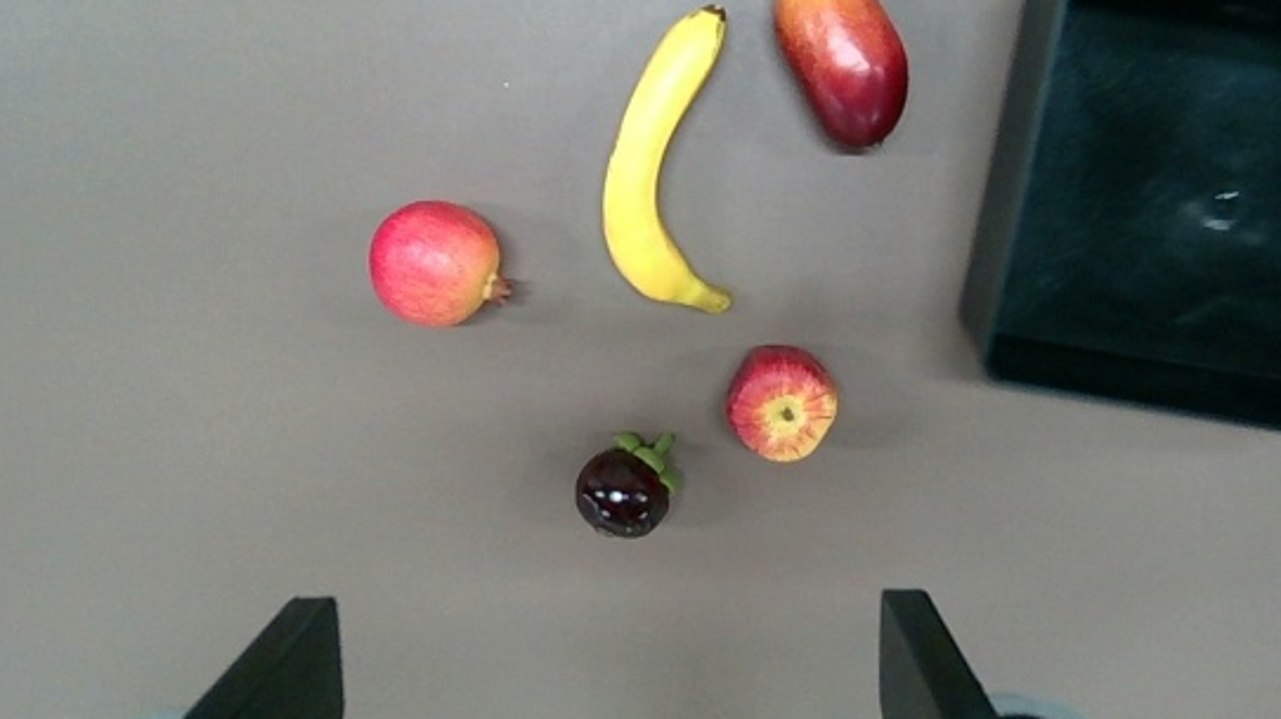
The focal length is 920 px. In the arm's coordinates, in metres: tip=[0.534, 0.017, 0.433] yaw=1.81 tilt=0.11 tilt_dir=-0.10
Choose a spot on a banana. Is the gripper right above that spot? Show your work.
Banana: at (679, 67)
Where the gripper would land: (683, 233)
Gap right in the image ≈ 0.001 m
Gap up in the image ≈ 0.105 m
Image right, in the arm's axes = (cos(yaw), sin(yaw)) = (cos(1.81), sin(1.81)) = (-0.237, 0.972)
Image up, in the arm's axes = (-sin(yaw), cos(yaw)) = (-0.972, -0.237)
Move = gap right × image right + gap up × image up = 0.001 × (-0.237, 0.972) + 0.105 × (-0.972, -0.237) = (-0.102, -0.024) m
Target = tip + move = (0.534, 0.017) + (-0.102, -0.024) = (0.432, -0.007) m
Distance to move = √((-0.102)² + (-0.024)²) = 0.105 m
Lined up (within 0.02 m)? 0.105 ≥ 0.02, so no
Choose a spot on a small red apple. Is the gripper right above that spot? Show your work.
Small red apple: at (785, 398)
Where the gripper would land: (683, 233)
Gap right in the image ≈ 0.063 m
Gap up in the image ≈ -0.093 m
Image right, in the arm's axes = (cos(yaw), sin(yaw)) = (cos(1.81), sin(1.81)) = (-0.237, 0.972)
Image up, in the arm's axes = (-sin(yaw), cos(yaw)) = (-0.972, -0.237)
Move = gap right × image right + gap up × image up = 0.063 × (-0.237, 0.972) + (-0.093) × (-0.972, -0.237) = (0.075, 0.083) m
Target = tip + move = (0.534, 0.017) + (0.075, 0.083) = (0.609, 0.100) m
Distance to move = √(0.075² + 0.083²) = 0.112 m
Lined up (within 0.02 m)? 0.112 ≥ 0.02, so no
